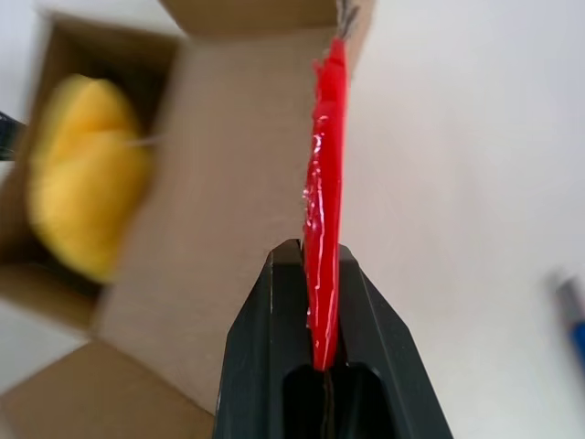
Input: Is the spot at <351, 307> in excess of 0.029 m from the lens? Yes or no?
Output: yes
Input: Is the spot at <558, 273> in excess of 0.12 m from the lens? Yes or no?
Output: yes
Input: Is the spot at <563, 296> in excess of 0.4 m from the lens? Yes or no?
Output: no
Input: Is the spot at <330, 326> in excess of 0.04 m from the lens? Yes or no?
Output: yes
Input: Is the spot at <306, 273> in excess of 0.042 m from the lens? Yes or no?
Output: yes
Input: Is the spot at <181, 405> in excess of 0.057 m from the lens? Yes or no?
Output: yes
